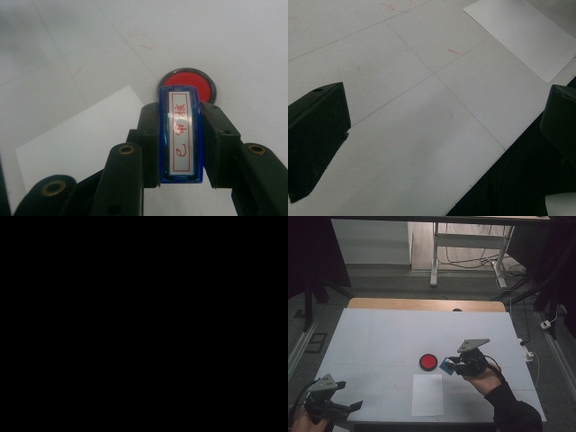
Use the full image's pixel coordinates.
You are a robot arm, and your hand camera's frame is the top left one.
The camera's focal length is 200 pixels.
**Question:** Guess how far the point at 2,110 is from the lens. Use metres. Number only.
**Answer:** 0.261

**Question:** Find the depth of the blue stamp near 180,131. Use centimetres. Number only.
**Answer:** 9.0

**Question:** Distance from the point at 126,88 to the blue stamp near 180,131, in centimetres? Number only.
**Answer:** 17.0

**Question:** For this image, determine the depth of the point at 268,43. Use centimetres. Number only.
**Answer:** 25.8

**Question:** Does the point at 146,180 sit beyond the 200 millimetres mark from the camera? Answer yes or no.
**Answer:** no

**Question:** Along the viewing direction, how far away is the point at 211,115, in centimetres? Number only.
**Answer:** 8.8

